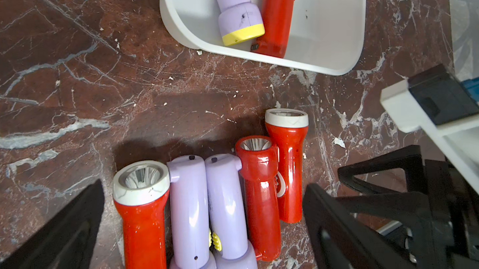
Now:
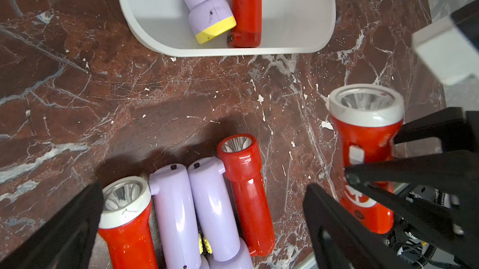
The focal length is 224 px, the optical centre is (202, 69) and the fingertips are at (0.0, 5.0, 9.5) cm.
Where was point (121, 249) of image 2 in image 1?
[134, 229]
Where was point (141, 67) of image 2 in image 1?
[168, 55]
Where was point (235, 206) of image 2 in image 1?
[247, 206]
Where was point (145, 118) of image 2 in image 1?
[166, 106]
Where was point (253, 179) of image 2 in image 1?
[267, 181]
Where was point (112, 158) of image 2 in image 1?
[130, 141]
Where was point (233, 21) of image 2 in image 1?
[262, 29]
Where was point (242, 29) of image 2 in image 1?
[269, 39]
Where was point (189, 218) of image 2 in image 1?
[202, 210]
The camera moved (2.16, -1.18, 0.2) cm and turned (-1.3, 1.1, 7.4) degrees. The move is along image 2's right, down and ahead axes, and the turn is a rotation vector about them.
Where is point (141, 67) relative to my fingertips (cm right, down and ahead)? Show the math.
Match in image 1: (168, 55)
Lens distortion: small
With the camera's turn undone = (168, 55) rotated by (1.3, -1.1, -7.4) degrees = (162, 55)
Shift in x = 162 − 141 = 21 px
Pixels from centre = 162 − 202 = -40 px
Depth = (focal length × move right − pixels from centre × move ahead) / shift = (224 × 2.16 − (-40) × 0.2) / 21 = (483.84 − (-8)) / 21 = 491.84 / 21 = 23.4 cm
Right of the camera = (x − centre x) × depth / focal length = (141 − 202) × 23.4 / 224 = -6.4 cm
Down from the camera = (y − centre y) × depth / focal length = (67 − 69) × 23.4 / 224 = -0.2 cm
From the fingertips = (right, down, depth) − fingertips = (-6.4, -0.2, 23.4) − (0.0, 5.0, 9.5) = (-6.4, -5.2, 13.9) cm
Between the fingers? no
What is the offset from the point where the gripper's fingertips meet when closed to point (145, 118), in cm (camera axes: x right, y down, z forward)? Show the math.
Match in image 1: (166, 106)
Lens distortion: small
With the camera's turn undone = (166, 106) rotated by (1.3, -1.1, -7.4) degrees = (166, 106)
Shift in x = 166 − 145 = 21 px
Pixels from centre = 166 − 202 = -36 px
Depth = (focal length × move right − pixels from centre × move ahead) / shift = (224 × 2.16 − (-36) × 0.2) / 21 = (483.84 − (-7.2)) / 21 = 491.04 / 21 = 23.4 cm
Right of the camera ≈ -6.0 cm
Down from the camera ≈ 4.9 cm
From the fingertips = (right, down, depth) − fingertips = (-6.0, 4.9, 23.4) − (0.0, 5.0, 9.5) = (-6.0, -0.1, 13.9) cm
Between the fingers? no
